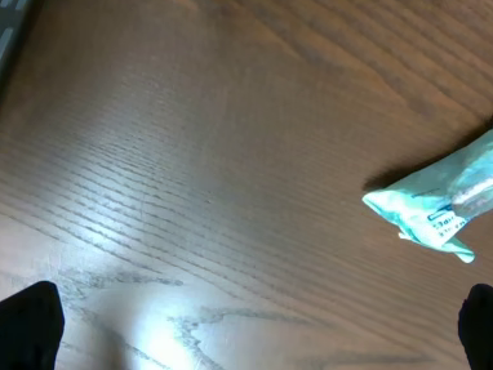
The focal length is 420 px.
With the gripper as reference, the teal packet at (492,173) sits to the right.
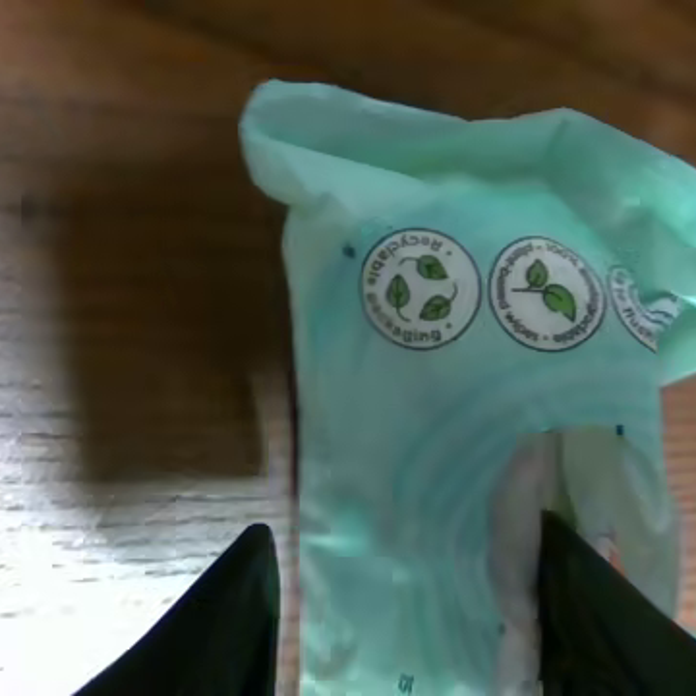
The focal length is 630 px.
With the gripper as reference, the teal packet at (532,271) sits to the right.
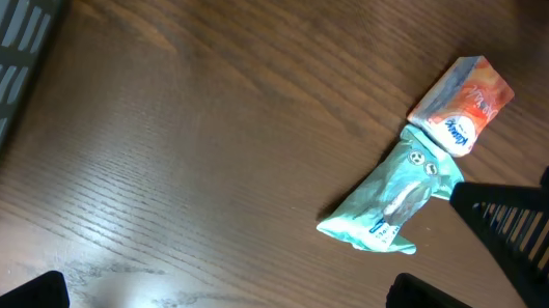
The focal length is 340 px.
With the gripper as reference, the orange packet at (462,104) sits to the right.
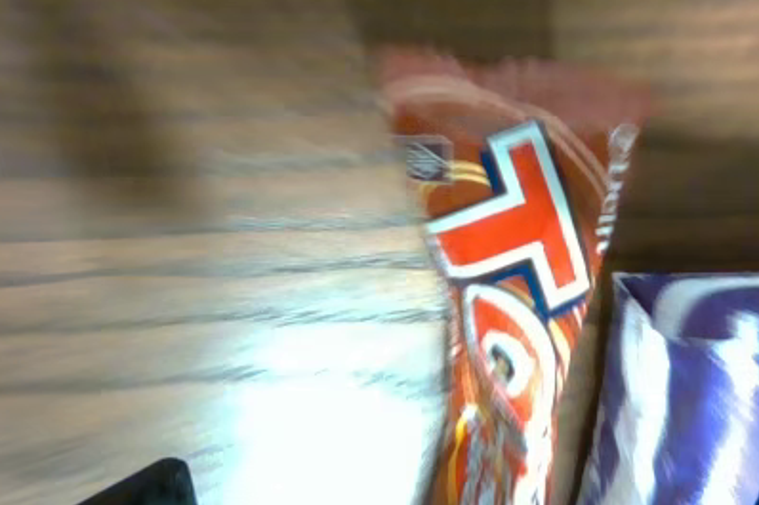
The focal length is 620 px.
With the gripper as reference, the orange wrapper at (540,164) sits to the right.
